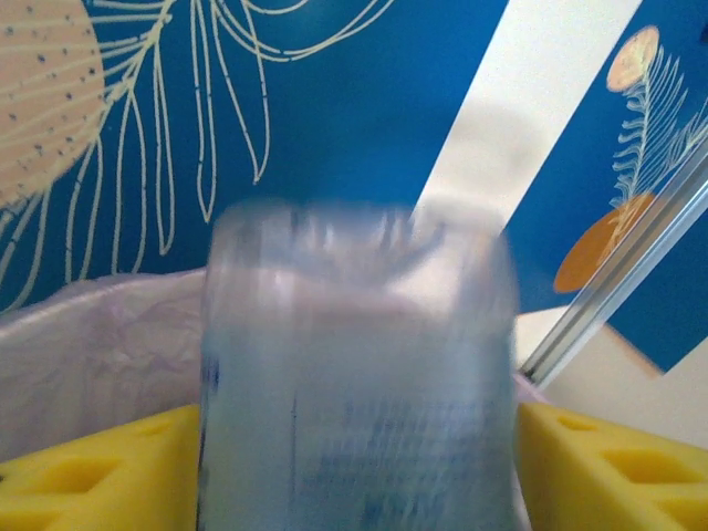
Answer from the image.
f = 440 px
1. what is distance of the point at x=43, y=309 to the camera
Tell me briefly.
Roughly 15.5 cm.
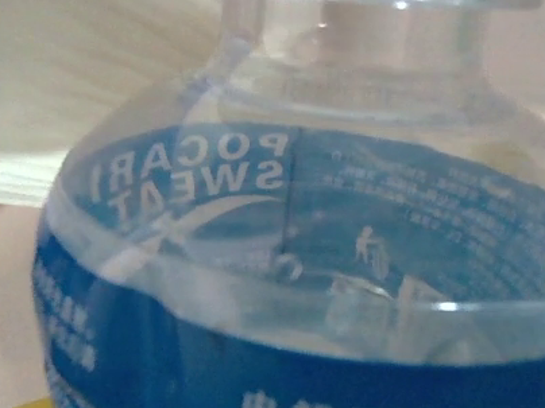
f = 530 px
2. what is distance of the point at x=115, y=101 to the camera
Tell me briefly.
Roughly 25.8 cm.
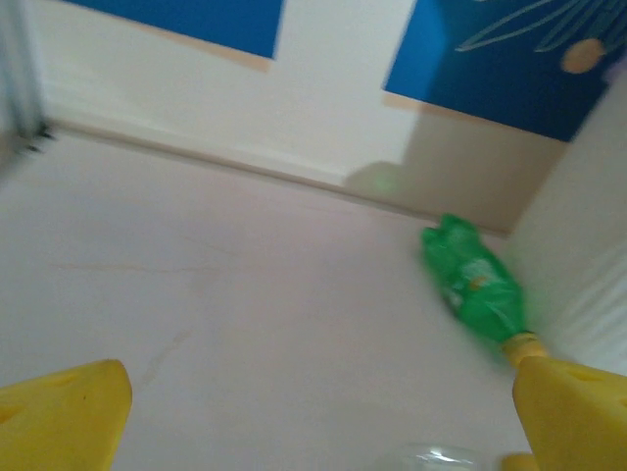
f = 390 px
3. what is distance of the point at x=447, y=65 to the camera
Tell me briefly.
Roughly 40.8 cm.
